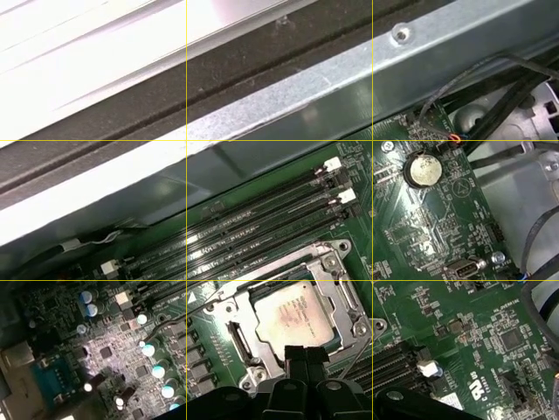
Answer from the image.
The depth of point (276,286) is 21.8 cm.
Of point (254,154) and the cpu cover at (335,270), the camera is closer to point (254,154).
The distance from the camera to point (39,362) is 21.7 cm.
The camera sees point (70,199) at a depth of 7.5 cm.
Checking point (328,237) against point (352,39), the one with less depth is point (352,39).
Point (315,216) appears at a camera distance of 21.9 cm.
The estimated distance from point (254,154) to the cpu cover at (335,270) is 9.9 cm.
